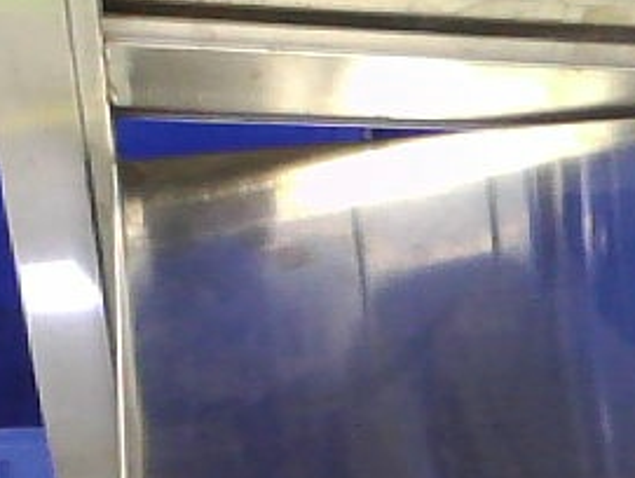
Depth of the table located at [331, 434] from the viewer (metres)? Approximately 0.465 metres
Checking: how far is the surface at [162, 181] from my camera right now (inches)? Approximately 24.1 inches
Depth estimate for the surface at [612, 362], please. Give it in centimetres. Approximately 50.4 centimetres
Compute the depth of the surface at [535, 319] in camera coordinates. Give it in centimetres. Approximately 52.6 centimetres
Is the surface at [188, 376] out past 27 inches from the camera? No
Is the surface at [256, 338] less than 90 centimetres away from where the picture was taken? Yes
